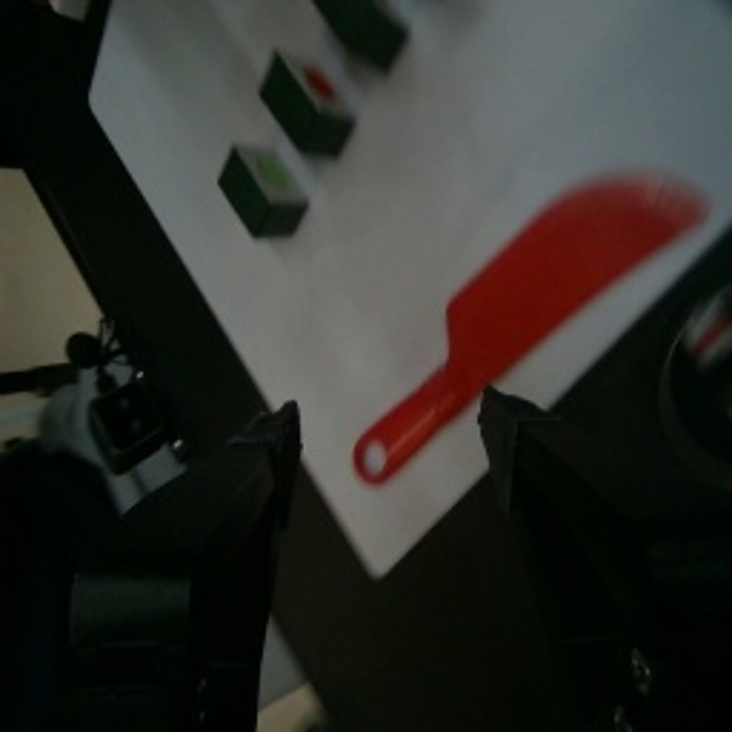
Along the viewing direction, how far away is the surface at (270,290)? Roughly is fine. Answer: Approximately 332 mm.
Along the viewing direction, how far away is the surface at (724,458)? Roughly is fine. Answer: Approximately 190 mm.
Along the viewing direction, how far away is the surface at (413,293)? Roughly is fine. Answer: Approximately 265 mm.
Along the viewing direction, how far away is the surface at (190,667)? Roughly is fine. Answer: Approximately 71 mm.
